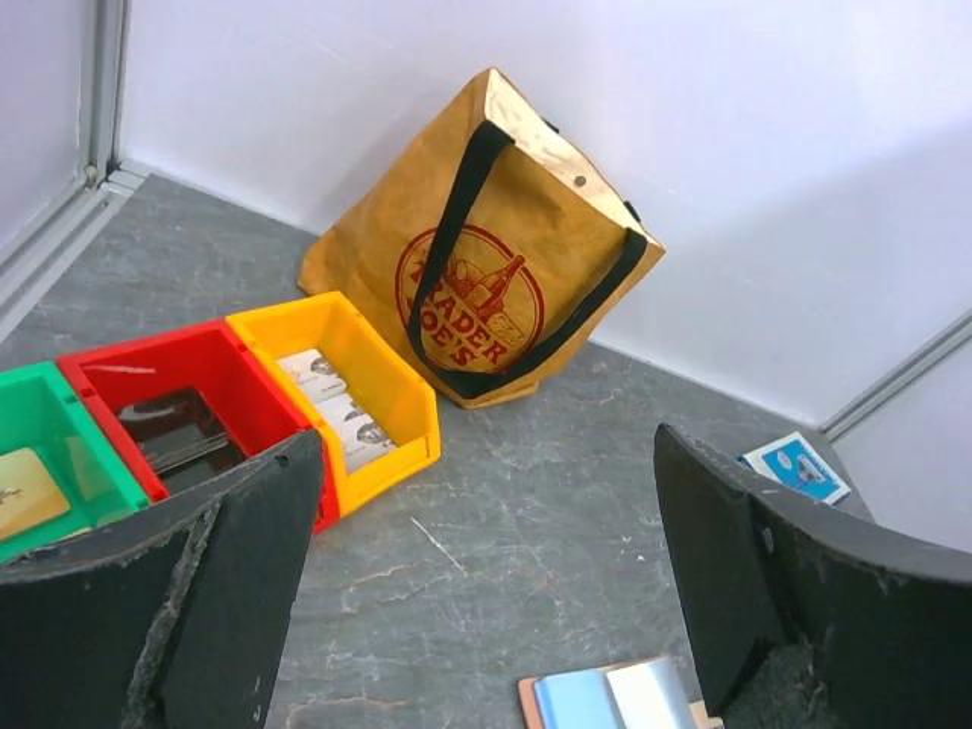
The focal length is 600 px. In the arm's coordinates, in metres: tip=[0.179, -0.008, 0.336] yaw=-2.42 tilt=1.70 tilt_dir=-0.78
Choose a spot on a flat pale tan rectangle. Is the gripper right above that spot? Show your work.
Flat pale tan rectangle: pixel (25, 489)
Going straight down, the gripper lands: below the image
Error right in the image: about -0.181 m
Error up in the image: about 0.138 m
Image right, in the arm's axes = (cos(yaw), sin(yaw)) = (cos(-2.42), sin(-2.42)) = (-0.751, -0.661)
Image up, in the arm's axes = (-sin(yaw), cos(yaw)) = (0.661, -0.751)
Move = error right * image right + error up * image up = -0.181 * (-0.751, -0.661) + 0.138 * (0.661, -0.751) = (0.227, 0.016) m
Target = tip + move = (0.179, -0.008) + (0.227, 0.016) = (0.406, 0.008) m
Length of the move = sqrt(0.227^2 + 0.016^2) = 0.228 m
Lined up (within 0.02 m)? 0.228 >= 0.02, so no
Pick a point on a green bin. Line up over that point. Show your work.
Green bin: pixel (69, 441)
Going straight down, the gripper lands: below the image
Error right in the image: about -0.166 m
Error up in the image: about 0.158 m
Image right, in the arm's axes = (cos(yaw), sin(yaw)) = (cos(-2.42), sin(-2.42)) = (-0.751, -0.661)
Image up, in the arm's axes = (-sin(yaw), cos(yaw)) = (0.661, -0.751)
Move = error right * image right + error up * image up = -0.166 * (-0.751, -0.661) + 0.158 * (0.661, -0.751) = (0.229, -0.009) m
Target = tip + move = (0.179, -0.008) + (0.229, -0.009) = (0.408, -0.017) m
Length of the move = sqrt(0.229^2 + (-0.009)^2) = 0.229 m
Lined up to begin with (within 0.02 m)? 0.229 >= 0.02, so no
